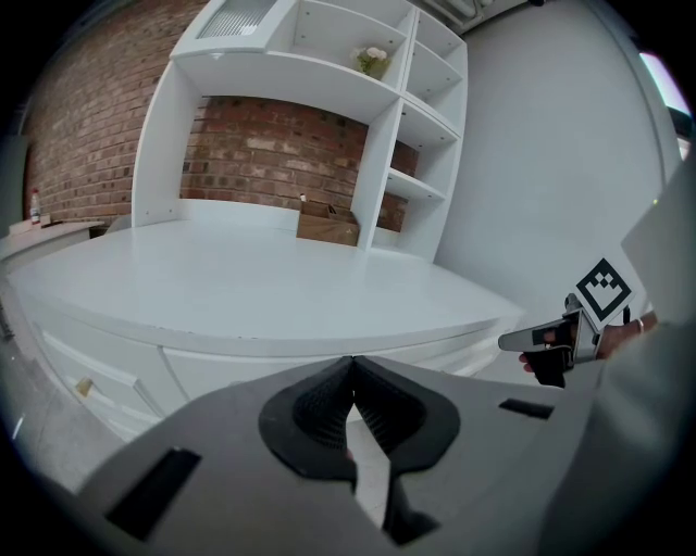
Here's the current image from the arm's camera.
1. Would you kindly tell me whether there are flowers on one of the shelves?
Yes, there are white flowers.
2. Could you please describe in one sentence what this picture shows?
A wide-angle view from a gripper shows a white desk with a shelving hutch, a brown box and some flowers, while a person's hand holds another gripper with a black-and-white marker at the right.
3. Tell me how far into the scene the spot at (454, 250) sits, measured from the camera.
About 82.1 centimeters
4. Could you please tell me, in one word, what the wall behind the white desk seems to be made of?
Brick
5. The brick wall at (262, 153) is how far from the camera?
About 52.2 centimeters
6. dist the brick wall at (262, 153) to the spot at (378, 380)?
About 79.2 centimeters
